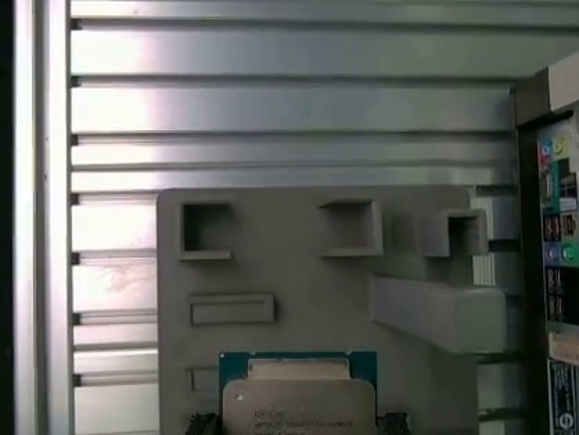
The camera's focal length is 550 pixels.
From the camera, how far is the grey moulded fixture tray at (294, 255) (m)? About 0.372 m.
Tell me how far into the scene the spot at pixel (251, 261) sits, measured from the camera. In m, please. It's about 0.368 m away.
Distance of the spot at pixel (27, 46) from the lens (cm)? It's 35.9 cm away.
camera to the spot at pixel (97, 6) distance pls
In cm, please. I'd estimate 37.0 cm.
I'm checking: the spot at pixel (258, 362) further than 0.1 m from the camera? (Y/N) Y
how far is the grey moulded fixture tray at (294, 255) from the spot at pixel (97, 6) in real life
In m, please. Somewhere around 0.217 m.
